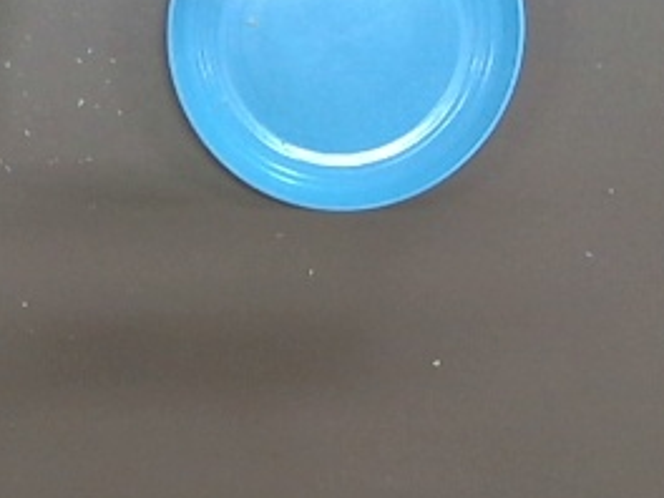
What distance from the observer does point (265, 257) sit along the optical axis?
1.940 feet

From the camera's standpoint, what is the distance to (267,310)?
60.0 centimetres

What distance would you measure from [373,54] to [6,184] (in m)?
0.228

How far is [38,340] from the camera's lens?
0.585 m

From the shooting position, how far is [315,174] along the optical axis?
566mm

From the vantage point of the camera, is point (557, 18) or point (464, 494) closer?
point (557, 18)

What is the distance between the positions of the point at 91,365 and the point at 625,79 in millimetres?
365

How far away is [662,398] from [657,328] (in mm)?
48

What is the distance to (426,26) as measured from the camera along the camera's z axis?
559mm

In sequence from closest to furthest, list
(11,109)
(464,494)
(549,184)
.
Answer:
1. (11,109)
2. (549,184)
3. (464,494)

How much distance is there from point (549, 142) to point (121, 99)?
255 mm

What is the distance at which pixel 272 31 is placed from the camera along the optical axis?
54.9cm

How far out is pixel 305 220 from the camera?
23.17 inches

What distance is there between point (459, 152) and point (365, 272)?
3.73 inches

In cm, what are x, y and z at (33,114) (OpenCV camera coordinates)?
(-17.3, -7.8, 54.9)

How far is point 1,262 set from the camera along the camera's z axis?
569mm

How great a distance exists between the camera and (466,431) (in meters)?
0.639

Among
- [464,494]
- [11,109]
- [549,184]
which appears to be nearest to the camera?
[11,109]

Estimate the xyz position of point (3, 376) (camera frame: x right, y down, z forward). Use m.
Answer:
(-0.203, 0.078, 0.588)

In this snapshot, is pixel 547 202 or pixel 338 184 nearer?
pixel 338 184

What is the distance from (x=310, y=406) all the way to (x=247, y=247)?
0.363 ft

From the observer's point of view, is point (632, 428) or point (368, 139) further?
point (632, 428)

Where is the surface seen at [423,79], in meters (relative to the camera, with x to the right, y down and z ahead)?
(0.052, -0.098, 0.566)
